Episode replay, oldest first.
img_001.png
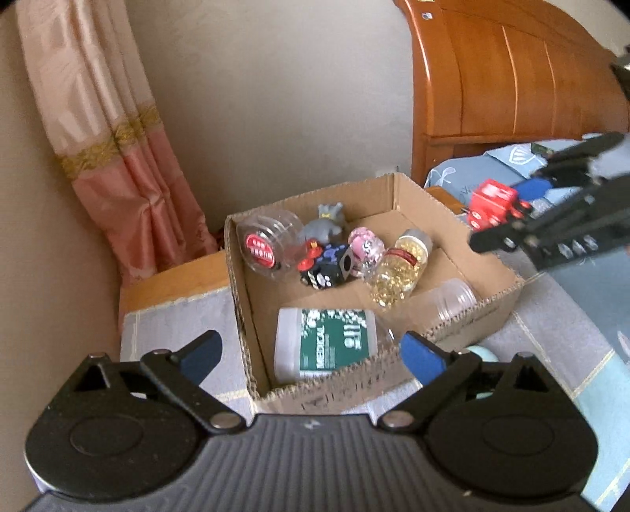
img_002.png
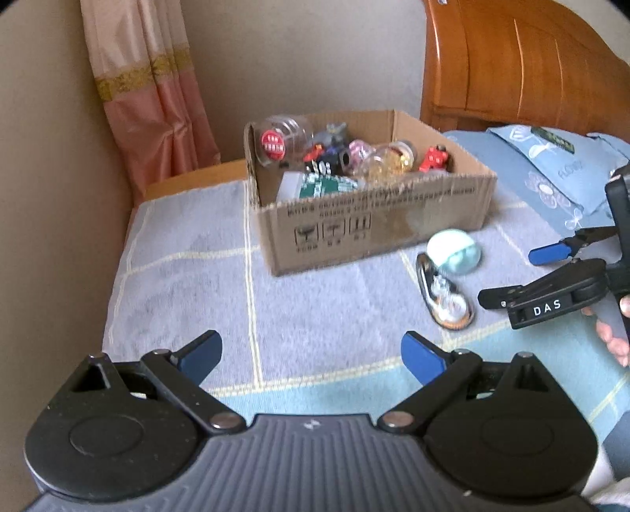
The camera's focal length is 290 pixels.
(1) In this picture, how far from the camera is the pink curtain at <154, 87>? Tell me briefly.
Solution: Looks like 472 millimeters.
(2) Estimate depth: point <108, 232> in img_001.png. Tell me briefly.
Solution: Somewhere near 561 millimeters.
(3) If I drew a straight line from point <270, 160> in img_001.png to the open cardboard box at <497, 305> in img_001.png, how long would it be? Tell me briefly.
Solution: About 800 millimeters, straight-line.
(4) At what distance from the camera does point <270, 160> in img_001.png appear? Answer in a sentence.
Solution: Its depth is about 870 millimeters.
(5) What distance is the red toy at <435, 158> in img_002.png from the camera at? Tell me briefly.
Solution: About 301 millimeters from the camera.
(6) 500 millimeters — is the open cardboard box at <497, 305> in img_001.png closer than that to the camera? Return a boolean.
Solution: True
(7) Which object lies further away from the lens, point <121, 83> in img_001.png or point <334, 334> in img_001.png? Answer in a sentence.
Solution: Point <121, 83> in img_001.png lies farther out.
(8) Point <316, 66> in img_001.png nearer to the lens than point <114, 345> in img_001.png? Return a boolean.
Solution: False
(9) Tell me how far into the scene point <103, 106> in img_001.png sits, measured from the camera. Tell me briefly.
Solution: Estimated at 365 millimeters.
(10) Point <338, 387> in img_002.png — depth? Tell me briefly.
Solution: 198 millimeters, roughly.
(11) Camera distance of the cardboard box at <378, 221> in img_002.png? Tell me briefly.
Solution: 257 millimeters.
